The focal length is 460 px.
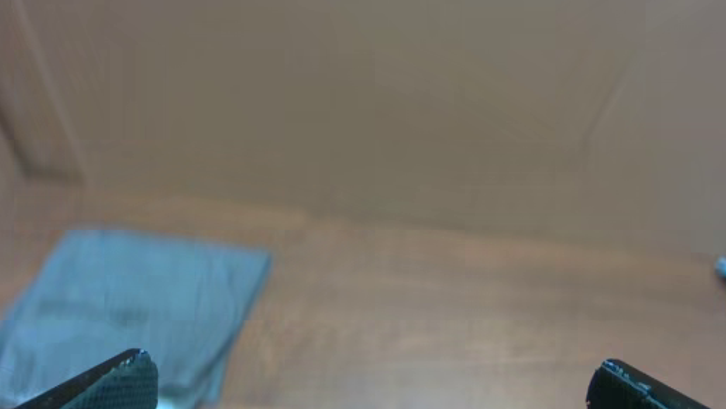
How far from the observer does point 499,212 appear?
81.4 centimetres

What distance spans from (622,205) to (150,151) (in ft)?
2.657

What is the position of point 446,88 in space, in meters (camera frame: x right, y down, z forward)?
(0.121, -0.168, 0.663)

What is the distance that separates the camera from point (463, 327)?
65.9 centimetres

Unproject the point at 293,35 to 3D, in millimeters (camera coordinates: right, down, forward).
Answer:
(-92, -226, 620)

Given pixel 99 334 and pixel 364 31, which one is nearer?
pixel 99 334

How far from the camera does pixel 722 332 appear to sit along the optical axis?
71.3cm

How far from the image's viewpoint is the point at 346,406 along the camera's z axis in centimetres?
54.3

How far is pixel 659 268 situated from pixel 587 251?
5.33 inches

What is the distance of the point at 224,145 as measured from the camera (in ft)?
2.427

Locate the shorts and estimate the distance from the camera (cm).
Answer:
[136, 312], 56.7 cm

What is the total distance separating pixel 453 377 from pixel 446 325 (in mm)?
85

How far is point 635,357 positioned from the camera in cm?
65.3

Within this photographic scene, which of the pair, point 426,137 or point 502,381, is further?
point 426,137

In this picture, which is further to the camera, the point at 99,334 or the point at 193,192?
the point at 193,192

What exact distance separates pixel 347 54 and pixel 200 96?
0.751ft

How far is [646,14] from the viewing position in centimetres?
58.7

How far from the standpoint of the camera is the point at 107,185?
2.634 feet
